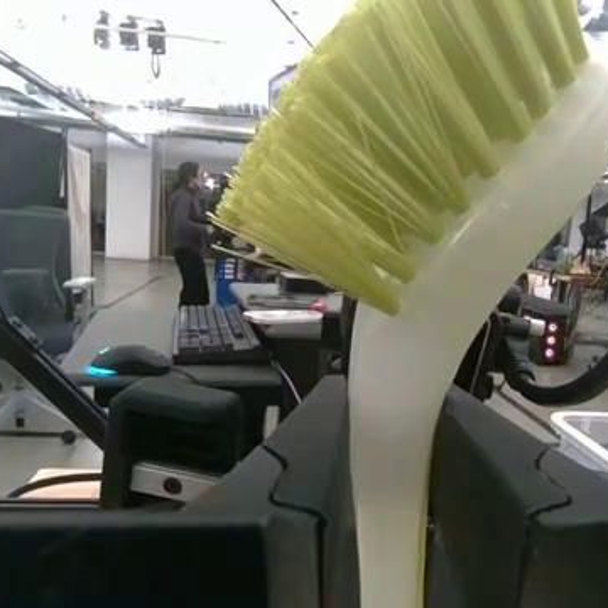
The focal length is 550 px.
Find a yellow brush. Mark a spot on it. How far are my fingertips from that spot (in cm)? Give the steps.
Where the fingertips would meet: pixel (388, 397), depth ≈ 10.9 cm
Yellow brush: pixel (429, 151), depth ≈ 8.9 cm
Ahead = object depth − fingertip depth = 8.9 − 10.9 = -2.0 cm
Right of the fingertips ≈ 0.5 cm
Down from the fingertips ≈ -4.3 cm
Straight-line distance = √(ahead² + right² + down²) = √((-2.0)² + 0.5² + (-4.3)²) = 4.8 cm
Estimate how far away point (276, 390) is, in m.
0.95
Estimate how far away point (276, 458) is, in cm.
7.1
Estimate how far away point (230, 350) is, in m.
0.97
